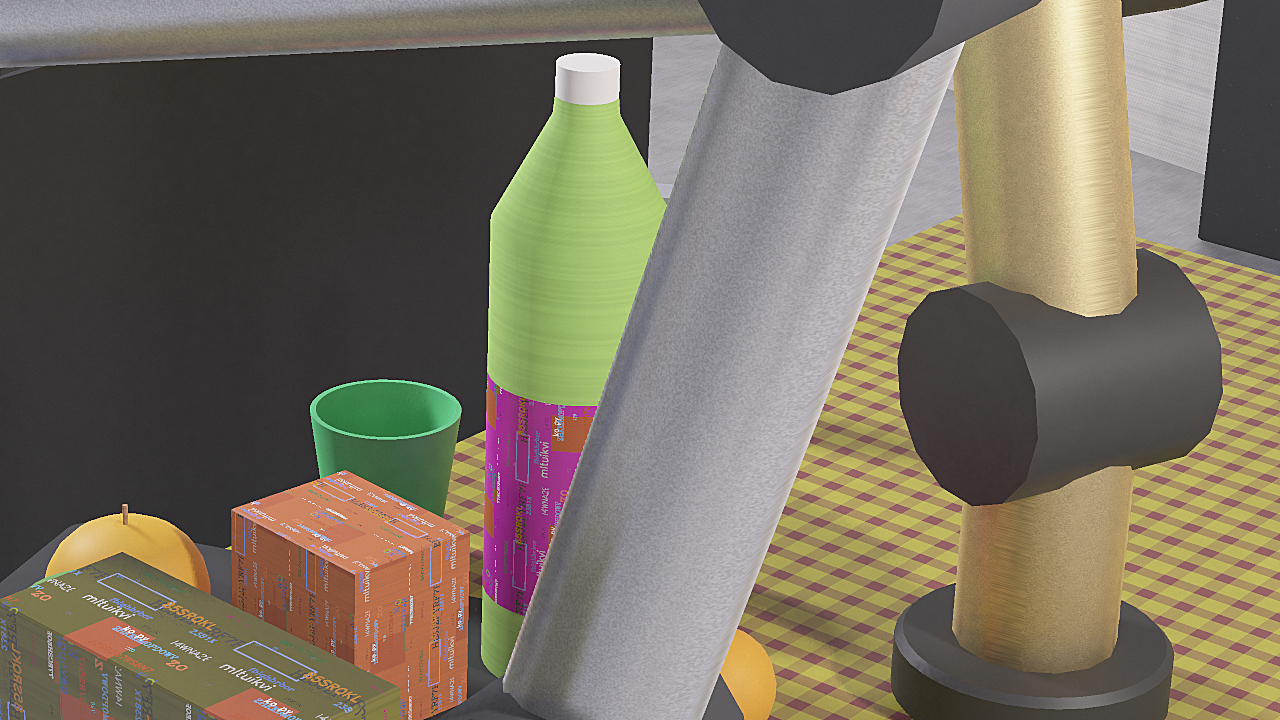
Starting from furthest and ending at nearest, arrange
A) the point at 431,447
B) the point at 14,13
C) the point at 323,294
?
the point at 323,294 > the point at 431,447 > the point at 14,13

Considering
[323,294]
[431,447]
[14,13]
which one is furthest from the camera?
[323,294]

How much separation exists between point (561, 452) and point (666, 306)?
0.49 m

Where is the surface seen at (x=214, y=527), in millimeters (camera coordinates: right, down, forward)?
(-291, 114, 2218)

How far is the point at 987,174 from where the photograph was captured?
59.20 inches

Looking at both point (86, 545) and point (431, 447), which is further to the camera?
point (431, 447)

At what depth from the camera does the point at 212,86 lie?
6.893 feet

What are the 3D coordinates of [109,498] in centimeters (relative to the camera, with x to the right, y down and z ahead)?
(-34.7, 9.1, 212.6)

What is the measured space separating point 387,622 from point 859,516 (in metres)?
0.37

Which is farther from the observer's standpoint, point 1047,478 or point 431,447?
point 431,447

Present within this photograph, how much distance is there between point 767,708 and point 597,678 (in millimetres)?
419

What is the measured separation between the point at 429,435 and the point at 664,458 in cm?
60.2

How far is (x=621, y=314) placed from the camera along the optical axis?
152.4cm

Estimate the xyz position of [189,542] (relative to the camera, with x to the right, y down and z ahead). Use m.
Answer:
(-0.221, 0.090, 1.595)

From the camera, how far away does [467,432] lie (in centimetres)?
242.0

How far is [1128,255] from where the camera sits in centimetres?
151.6

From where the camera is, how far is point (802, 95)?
101.2 centimetres

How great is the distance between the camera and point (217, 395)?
2185mm

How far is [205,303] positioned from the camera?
7.057ft

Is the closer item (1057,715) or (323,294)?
(1057,715)

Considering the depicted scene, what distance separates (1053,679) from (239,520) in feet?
1.31

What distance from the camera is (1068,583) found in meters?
1.55

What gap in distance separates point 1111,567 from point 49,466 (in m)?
0.79
